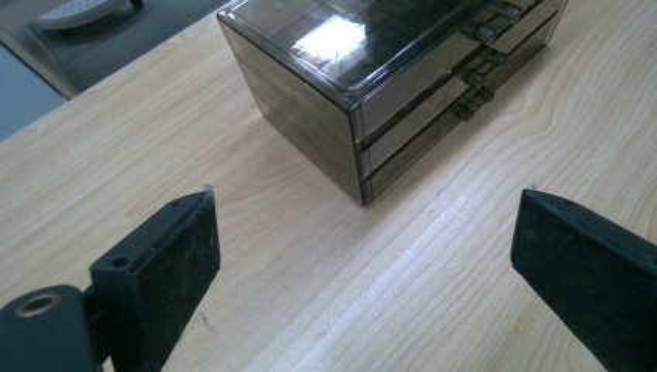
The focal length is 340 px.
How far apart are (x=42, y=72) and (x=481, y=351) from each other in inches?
57.86

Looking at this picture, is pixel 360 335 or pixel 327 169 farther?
pixel 327 169

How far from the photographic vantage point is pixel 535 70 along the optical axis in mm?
290

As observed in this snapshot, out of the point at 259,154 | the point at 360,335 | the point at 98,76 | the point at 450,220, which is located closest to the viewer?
the point at 360,335

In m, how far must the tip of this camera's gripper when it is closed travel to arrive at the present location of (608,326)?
0.07

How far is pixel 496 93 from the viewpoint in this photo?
283mm

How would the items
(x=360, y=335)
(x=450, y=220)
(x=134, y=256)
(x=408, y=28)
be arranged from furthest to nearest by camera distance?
(x=450, y=220) > (x=360, y=335) > (x=408, y=28) > (x=134, y=256)

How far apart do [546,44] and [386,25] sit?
0.664 feet

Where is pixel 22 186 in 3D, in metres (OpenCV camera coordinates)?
(-0.282, 0.001, 0.307)

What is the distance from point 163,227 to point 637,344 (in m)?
0.10

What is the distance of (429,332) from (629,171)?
7.18 inches

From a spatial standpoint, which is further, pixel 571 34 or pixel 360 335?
pixel 571 34

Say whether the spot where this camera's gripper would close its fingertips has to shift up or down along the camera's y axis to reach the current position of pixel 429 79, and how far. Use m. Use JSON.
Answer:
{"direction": "up", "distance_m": 0.070}

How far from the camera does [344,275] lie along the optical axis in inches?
8.92

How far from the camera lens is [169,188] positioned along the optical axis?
28.3 centimetres

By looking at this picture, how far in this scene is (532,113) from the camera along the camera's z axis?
268mm

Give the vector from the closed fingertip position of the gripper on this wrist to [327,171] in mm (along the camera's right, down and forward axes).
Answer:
(-10, -19, 142)

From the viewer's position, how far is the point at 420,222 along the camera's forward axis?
237 mm

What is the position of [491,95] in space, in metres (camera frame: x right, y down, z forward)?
(0.126, -0.070, 0.258)

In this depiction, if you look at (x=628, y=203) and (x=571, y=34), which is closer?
(x=628, y=203)

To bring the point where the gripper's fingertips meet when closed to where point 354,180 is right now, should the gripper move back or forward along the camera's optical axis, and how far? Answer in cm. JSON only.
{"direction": "forward", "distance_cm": 10.7}

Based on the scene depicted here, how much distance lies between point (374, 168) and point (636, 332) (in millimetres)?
161

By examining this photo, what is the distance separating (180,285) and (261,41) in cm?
16.5

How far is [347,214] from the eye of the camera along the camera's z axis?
24.8 centimetres

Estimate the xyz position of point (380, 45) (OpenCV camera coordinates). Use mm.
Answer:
(28, -76, 181)

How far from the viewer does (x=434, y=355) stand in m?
0.20

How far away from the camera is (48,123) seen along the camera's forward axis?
346mm
